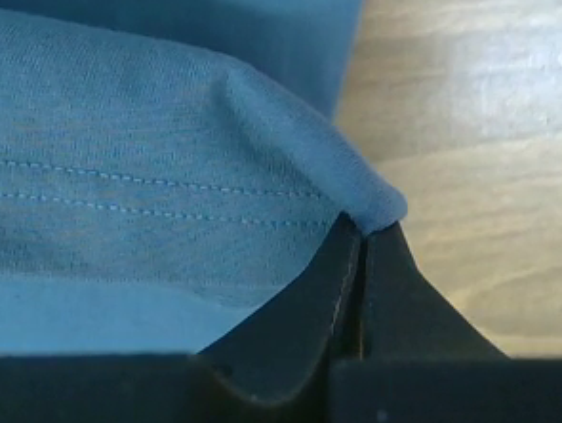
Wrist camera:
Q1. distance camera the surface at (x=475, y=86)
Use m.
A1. Around 0.189 metres.

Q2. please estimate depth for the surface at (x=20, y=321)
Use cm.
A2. 22.3 centimetres.

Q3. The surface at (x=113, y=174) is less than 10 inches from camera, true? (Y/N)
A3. Y

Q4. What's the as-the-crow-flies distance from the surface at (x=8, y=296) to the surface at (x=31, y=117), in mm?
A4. roughly 79 millimetres

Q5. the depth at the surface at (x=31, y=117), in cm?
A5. The depth is 15.5 centimetres.

